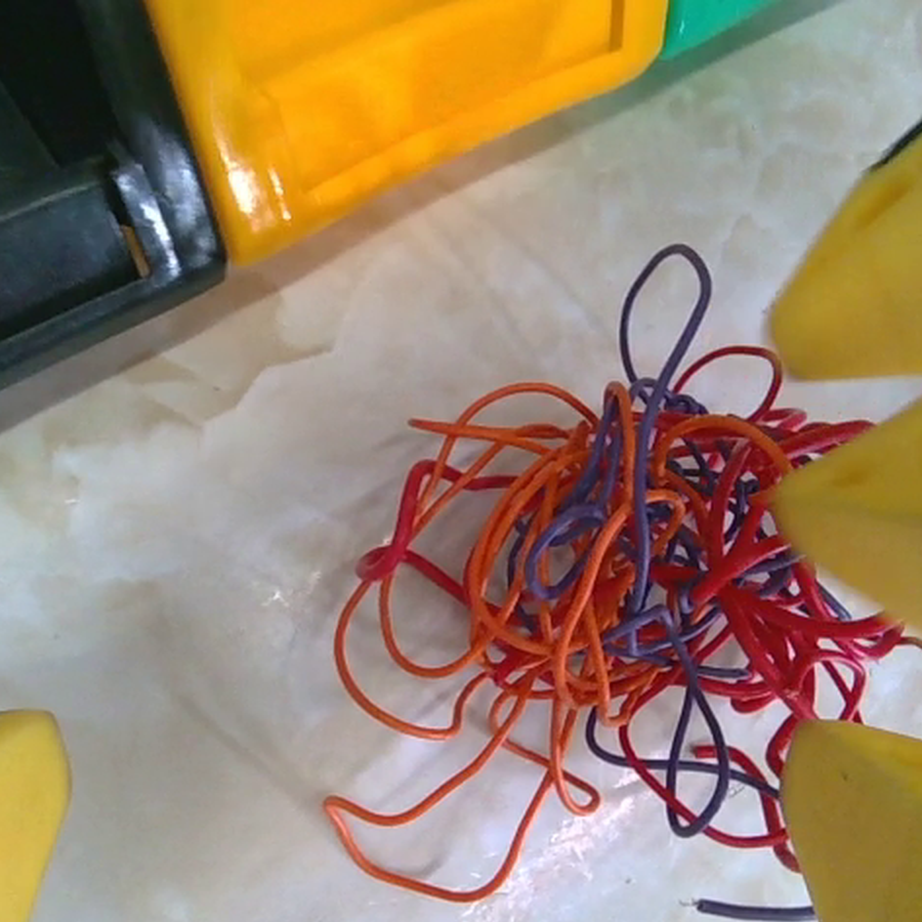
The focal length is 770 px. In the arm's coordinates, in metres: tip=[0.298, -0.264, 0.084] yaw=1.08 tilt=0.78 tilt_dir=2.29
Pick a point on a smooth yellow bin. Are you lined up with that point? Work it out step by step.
Smooth yellow bin: at (395, 100)
Where the gripper would land if lowered straight down: (312, 725)
Error right in the picture ≈ 0.003 m
Error up in the picture ≈ 0.117 m
Picture right, in the arm's axes = (cos(yaw), sin(yaw)) = (cos(1.08), sin(1.08)) = (0.471, 0.882)
Picture up, in the arm's axes = (-sin(yaw), cos(yaw)) = (-0.882, 0.471)
Move = error right × picture right + error up × picture up = 0.003 × (0.471, 0.882) + 0.117 × (-0.882, 0.471) = (-0.102, 0.058) m
New position = tip + move = (0.298, -0.264) + (-0.102, 0.058) = (0.196, -0.206) m
Length of the move = √((-0.102)² + 0.058²) = 0.117 m
Lined up (within 0.02 m)? 0.117 ≥ 0.02, so no
